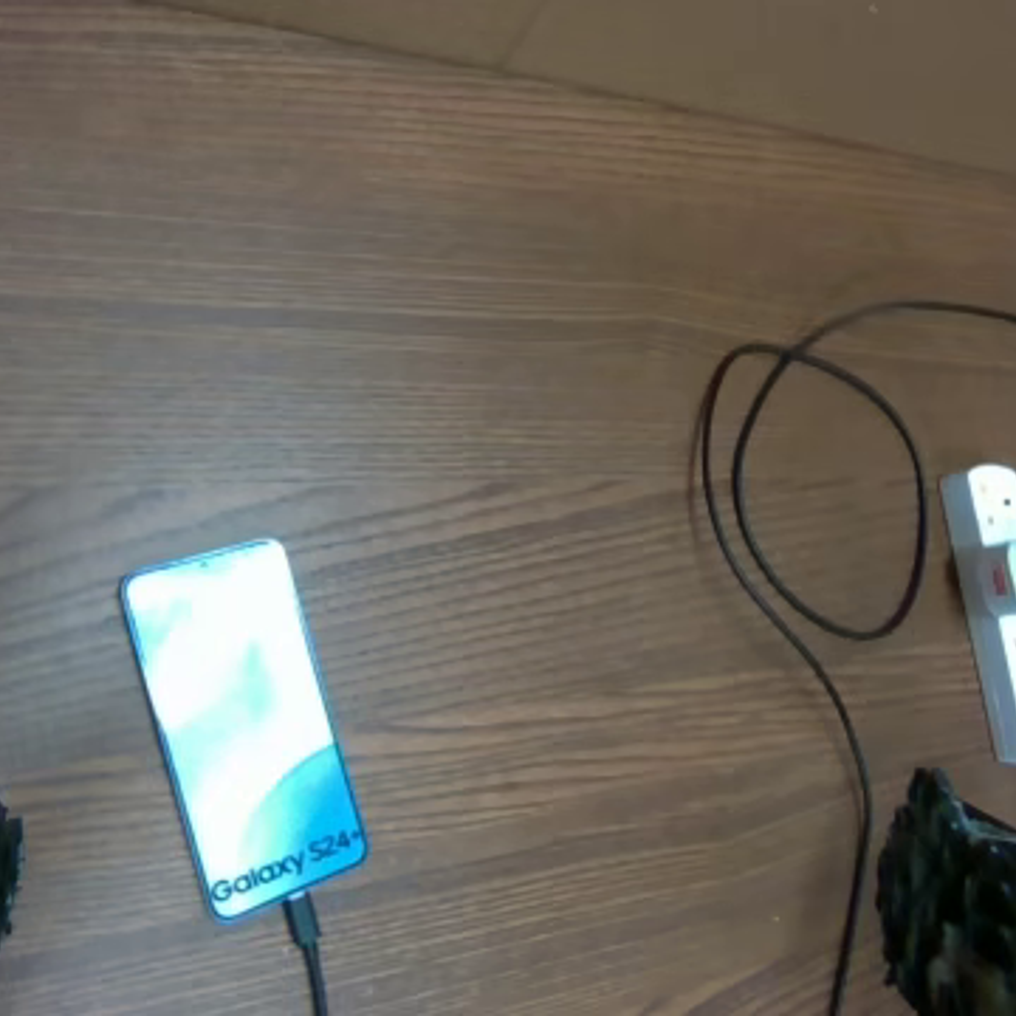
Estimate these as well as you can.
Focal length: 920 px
object length the phone at (x=221, y=636) (centimetres) = 15.6
the phone at (x=221, y=636) grasp width (centimetres) = 7.3
the phone at (x=221, y=636) depth value (centimetres) = 41.8
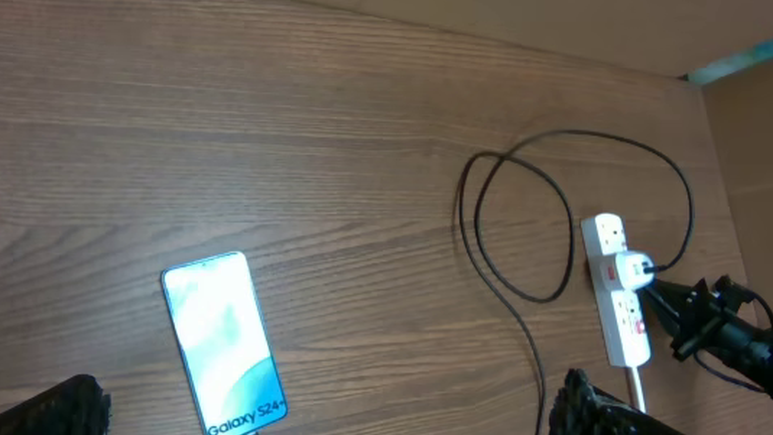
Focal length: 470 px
the phone at (x=213, y=301) depth value (centimetres) = 41.8
